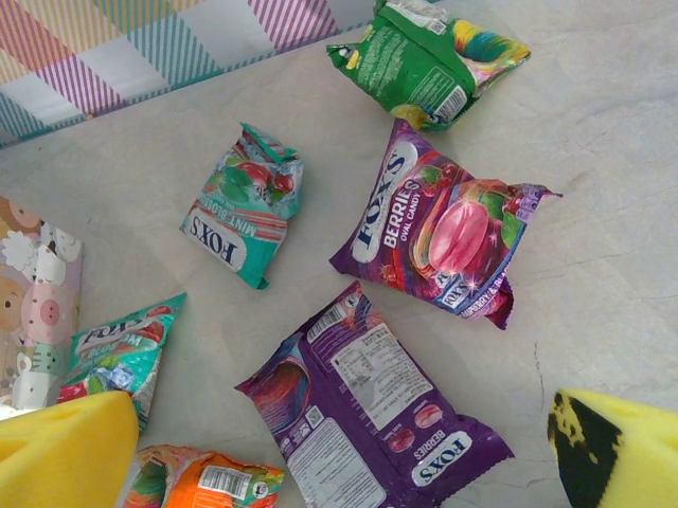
Q1. Which one, the green packet near (425, 62) or the teal foil candy packet near (248, 200), is not the leftmost of the two?
Options: the teal foil candy packet | the green packet
A1. the green packet

Q2. Which way would a fan aimed from the teal foil candy packet near (248, 200) at the berry packet near (366, 431) push the air, left or right as seen by the camera?
Options: left | right
A2. right

Q3. In the camera image, does the green packet near (425, 62) fail to be on the gripper's right?
Options: yes | no
A3. no

